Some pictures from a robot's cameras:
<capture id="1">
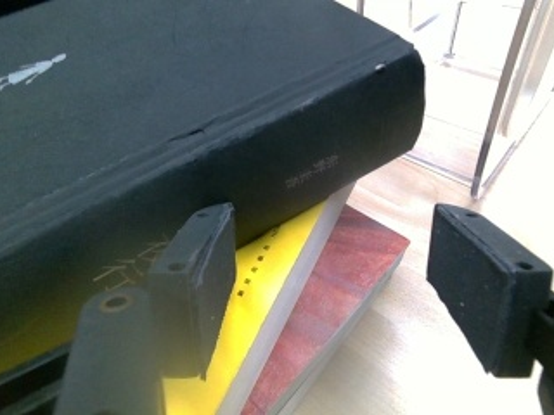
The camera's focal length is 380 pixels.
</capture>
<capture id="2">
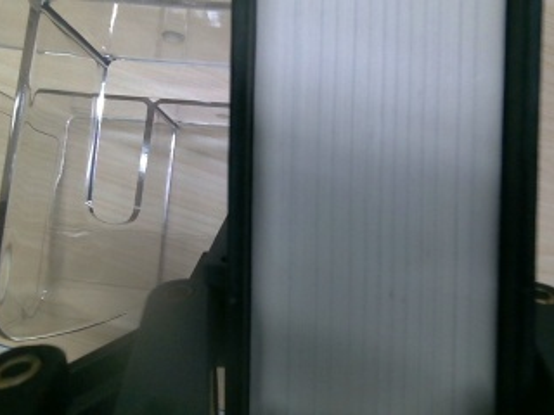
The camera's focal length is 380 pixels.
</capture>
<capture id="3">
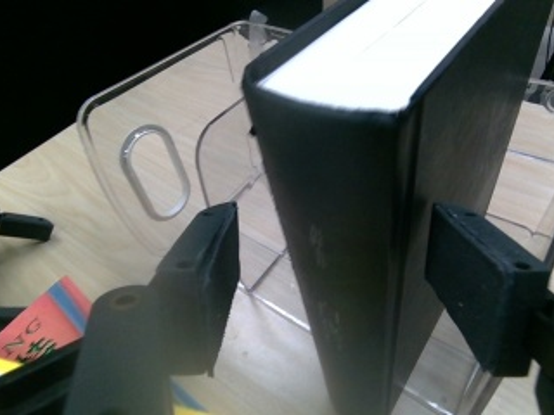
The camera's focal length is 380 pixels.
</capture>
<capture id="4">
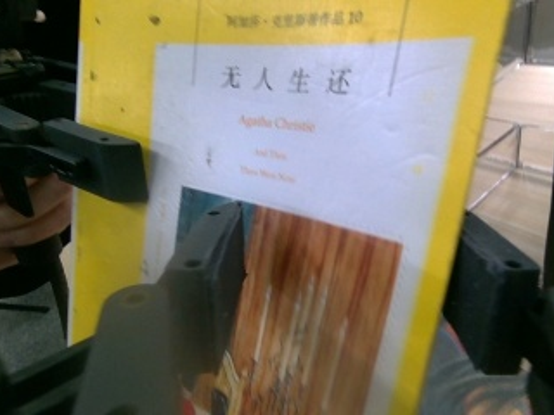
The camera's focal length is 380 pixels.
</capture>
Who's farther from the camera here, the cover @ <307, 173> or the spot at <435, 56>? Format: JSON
{"estimate": "cover @ <307, 173>"}
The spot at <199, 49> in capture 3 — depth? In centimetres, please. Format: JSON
{"estimate_cm": 27}
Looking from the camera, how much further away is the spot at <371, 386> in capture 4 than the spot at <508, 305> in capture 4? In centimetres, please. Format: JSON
{"estimate_cm": 3}
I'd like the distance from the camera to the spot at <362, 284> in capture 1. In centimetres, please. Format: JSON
{"estimate_cm": 12}
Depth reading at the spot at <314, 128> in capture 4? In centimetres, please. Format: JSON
{"estimate_cm": 10}
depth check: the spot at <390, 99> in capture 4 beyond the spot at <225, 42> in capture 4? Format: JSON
{"estimate": false}
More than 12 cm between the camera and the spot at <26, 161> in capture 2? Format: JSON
{"estimate": true}
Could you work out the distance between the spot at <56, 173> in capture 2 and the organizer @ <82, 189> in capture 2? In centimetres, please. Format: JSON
{"estimate_cm": 2}
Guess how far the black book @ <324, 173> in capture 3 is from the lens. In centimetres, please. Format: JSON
{"estimate_cm": 8}
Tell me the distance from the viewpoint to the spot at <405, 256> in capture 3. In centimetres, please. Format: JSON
{"estimate_cm": 9}
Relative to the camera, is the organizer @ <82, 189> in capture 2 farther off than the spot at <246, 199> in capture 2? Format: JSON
{"estimate": true}
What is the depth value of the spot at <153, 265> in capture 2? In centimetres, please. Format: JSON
{"estimate_cm": 27}
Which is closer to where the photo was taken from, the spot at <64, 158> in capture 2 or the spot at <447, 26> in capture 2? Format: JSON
{"estimate": "spot at <447, 26> in capture 2"}
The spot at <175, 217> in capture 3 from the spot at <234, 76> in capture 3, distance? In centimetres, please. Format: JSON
{"estimate_cm": 14}
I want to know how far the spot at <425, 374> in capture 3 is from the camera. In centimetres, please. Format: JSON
{"estimate_cm": 23}
